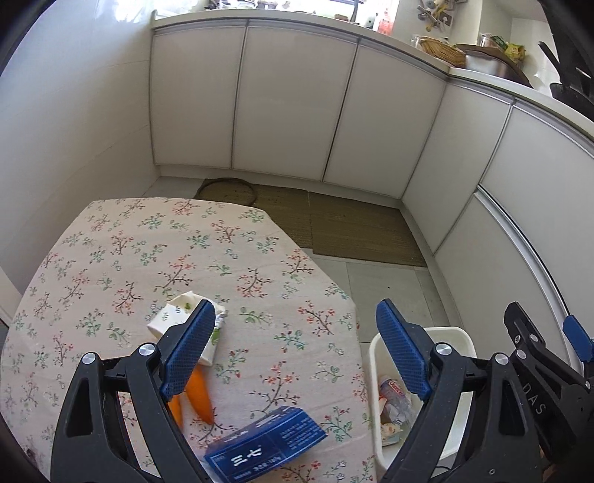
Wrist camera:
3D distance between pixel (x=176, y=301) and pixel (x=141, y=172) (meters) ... 0.858
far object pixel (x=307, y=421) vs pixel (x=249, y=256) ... pixel (x=249, y=256)
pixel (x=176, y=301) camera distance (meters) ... 0.254
